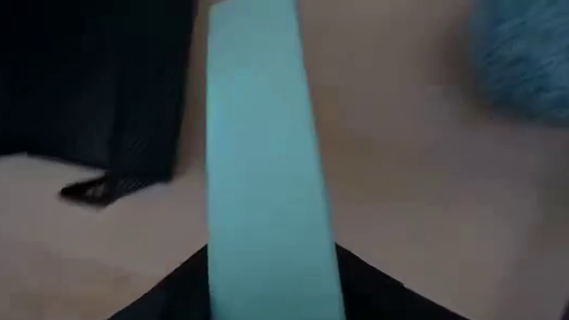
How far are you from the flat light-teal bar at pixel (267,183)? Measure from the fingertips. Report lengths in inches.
1.3 inches, roughly.
